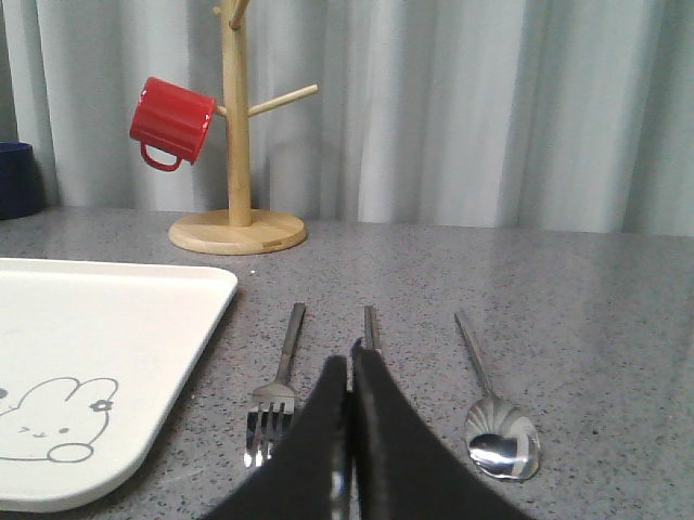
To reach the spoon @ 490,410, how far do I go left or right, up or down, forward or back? 79 mm right, 121 mm down, 154 mm forward
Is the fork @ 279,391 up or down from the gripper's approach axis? Down
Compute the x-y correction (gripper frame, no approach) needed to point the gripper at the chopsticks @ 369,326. 14 mm right, 122 mm down
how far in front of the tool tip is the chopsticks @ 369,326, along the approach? Approximately 251 mm
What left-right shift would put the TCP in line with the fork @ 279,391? 39 mm left
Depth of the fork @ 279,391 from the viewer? Approximately 292 mm
